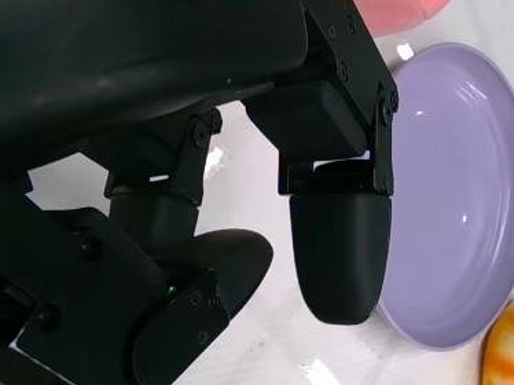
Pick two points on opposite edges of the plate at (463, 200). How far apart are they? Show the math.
Actual span ≈ 20.5 cm
Edge pixels: (449, 348), (471, 49)
Apparent span = sqrt((471 - 449)^2 + (348 - 49)^2) = 300 px
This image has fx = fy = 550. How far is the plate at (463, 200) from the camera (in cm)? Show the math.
Depth = focal length * actual span / apparent span = 550 * 20.5 / 300 = 37.6 cm
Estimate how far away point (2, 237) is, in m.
0.070
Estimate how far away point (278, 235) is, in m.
0.292
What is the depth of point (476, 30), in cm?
40.6
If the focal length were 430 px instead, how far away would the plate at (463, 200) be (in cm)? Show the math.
Depth = focal length * actual span / apparent span = 430 * 20.5 / 300 = 29.4 cm
